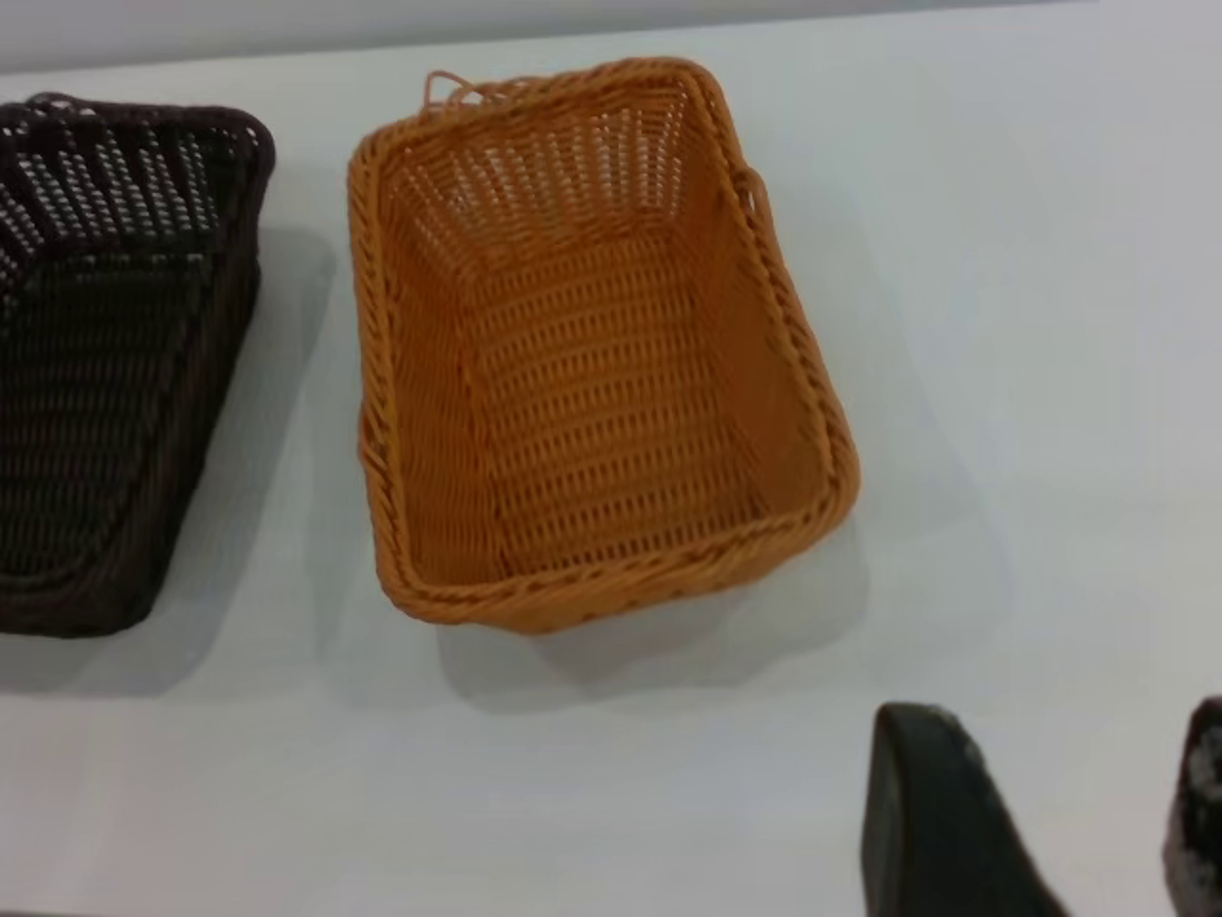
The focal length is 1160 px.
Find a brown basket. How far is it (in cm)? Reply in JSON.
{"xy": [592, 344], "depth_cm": 59.4}
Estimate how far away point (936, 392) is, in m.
0.560
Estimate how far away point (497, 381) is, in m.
0.590
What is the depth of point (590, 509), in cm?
54.2
